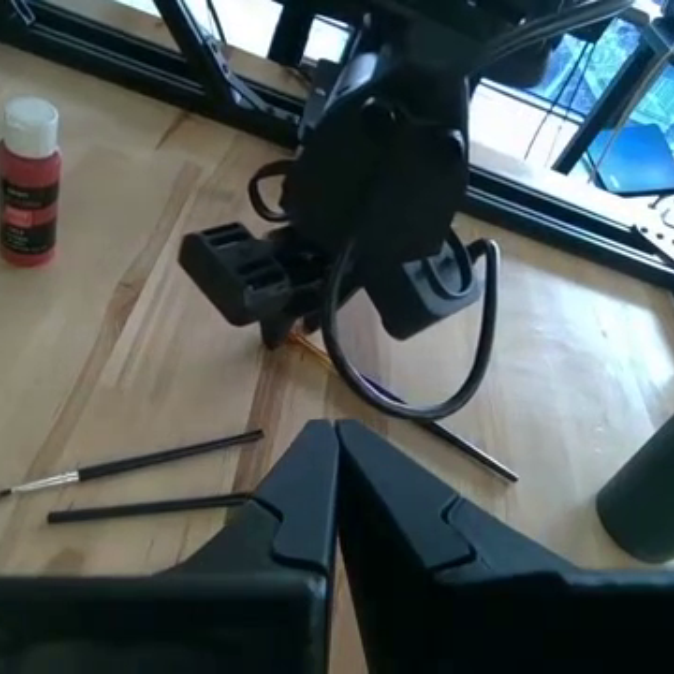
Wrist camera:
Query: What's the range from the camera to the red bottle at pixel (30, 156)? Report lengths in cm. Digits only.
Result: 32.7
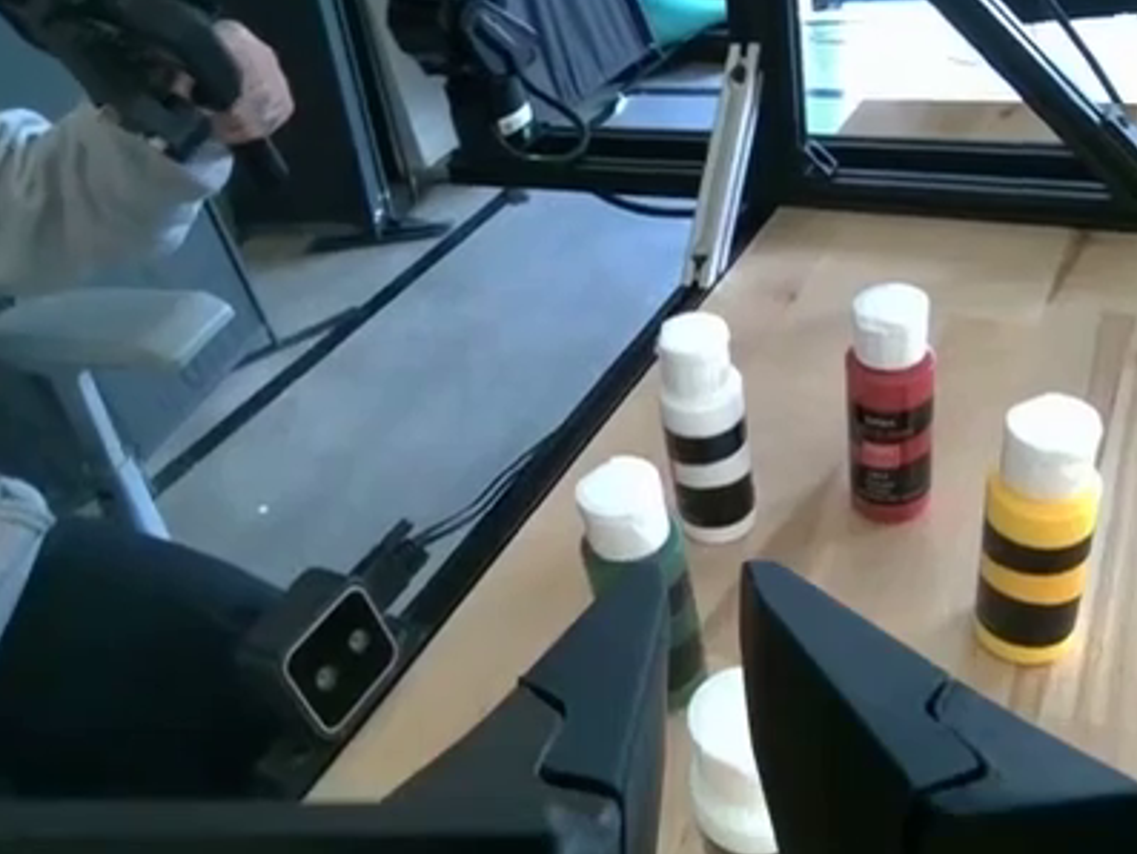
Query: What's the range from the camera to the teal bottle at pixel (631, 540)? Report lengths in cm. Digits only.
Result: 28.7
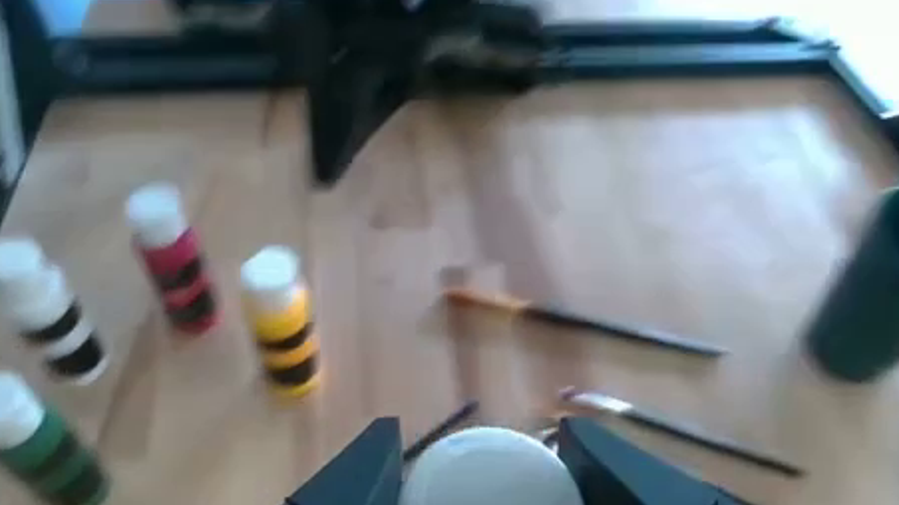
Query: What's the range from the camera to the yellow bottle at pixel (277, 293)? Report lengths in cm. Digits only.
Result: 32.0
